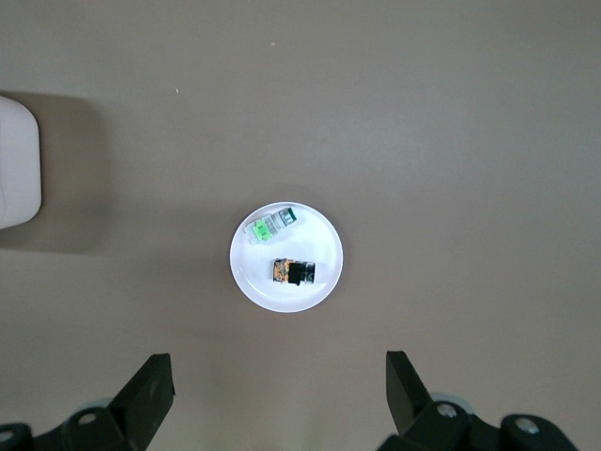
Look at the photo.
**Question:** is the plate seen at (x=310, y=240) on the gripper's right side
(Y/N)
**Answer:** Y

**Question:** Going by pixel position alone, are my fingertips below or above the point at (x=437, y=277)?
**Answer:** below

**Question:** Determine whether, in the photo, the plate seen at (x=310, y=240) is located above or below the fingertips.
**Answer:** above

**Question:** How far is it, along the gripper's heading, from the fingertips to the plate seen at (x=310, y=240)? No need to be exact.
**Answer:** ~44 cm

